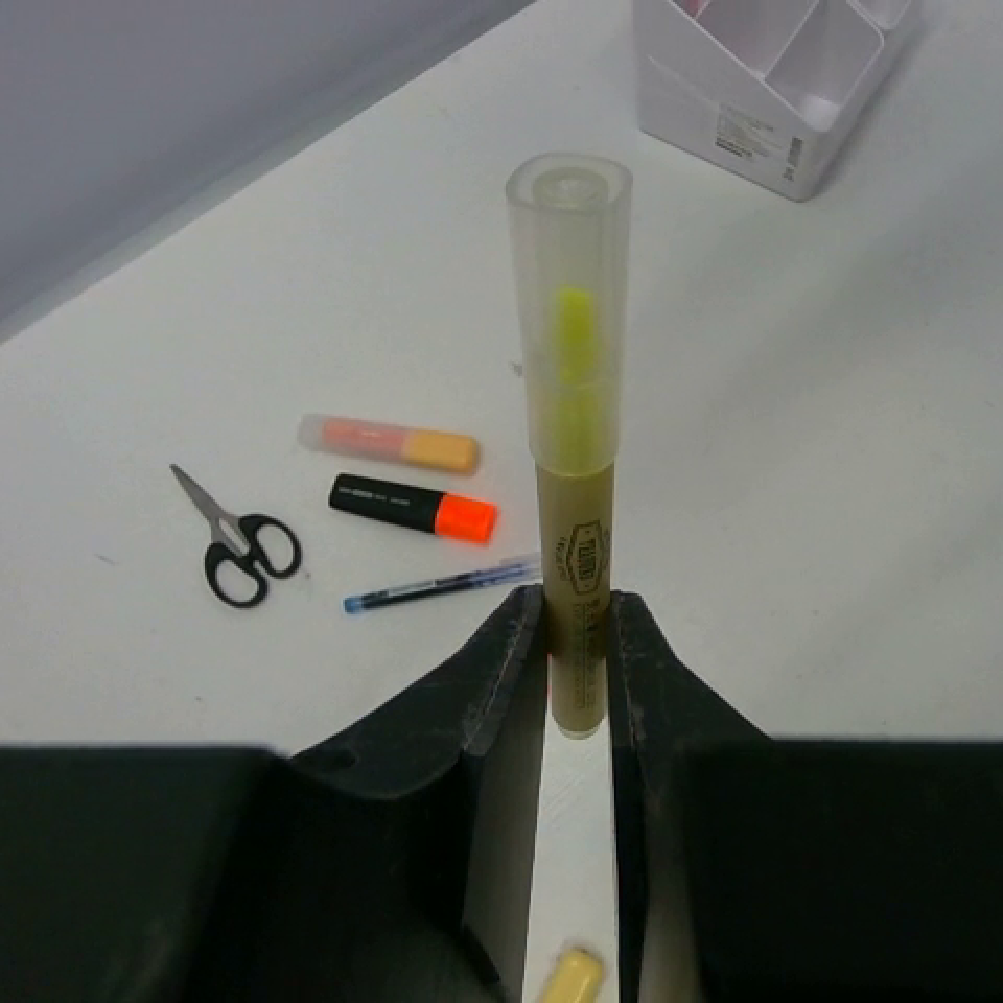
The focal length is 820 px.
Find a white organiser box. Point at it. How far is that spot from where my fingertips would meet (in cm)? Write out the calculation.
Where the fingertips would meet: at (580, 607), depth ≈ 14.9 cm
White organiser box: at (755, 84), depth ≈ 50.8 cm
Ahead = object depth - fingertip depth = 50.8 - 14.9 = 35.9 cm
Right of the fingertips ≈ 9.6 cm
Down from the fingertips ≈ -28.6 cm
Straight-line distance = √(ahead² + right² + down²) = √(35.9² + 9.6² + (-28.6)²) = 46.9 cm
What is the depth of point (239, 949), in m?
0.034
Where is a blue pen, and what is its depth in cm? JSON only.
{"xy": [515, 569], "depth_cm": 50.4}
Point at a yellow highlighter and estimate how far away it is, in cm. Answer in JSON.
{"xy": [569, 199], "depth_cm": 7.8}
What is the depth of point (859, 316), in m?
0.551
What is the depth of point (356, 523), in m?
0.520
